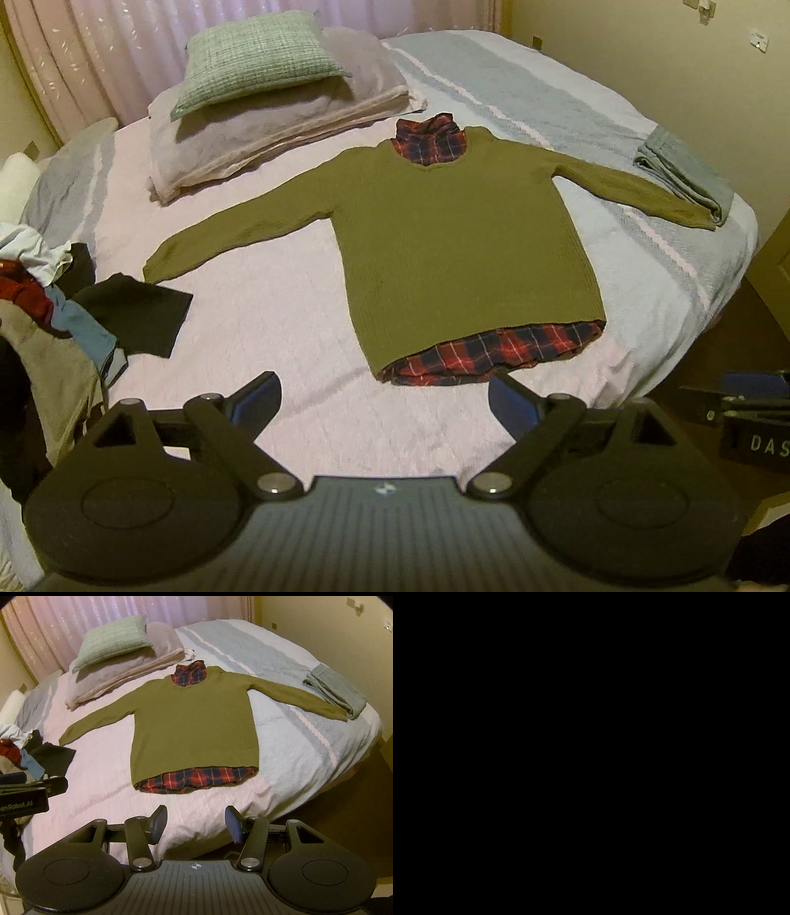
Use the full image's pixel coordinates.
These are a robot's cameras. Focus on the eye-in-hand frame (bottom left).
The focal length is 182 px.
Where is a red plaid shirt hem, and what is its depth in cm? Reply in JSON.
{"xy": [199, 780], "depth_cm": 50.6}
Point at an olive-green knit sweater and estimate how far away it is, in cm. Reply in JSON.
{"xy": [194, 728], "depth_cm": 61.2}
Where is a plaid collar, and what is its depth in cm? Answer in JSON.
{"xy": [190, 673], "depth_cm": 82.2}
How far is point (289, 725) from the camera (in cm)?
57.5
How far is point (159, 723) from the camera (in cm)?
65.2
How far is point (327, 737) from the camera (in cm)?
50.2
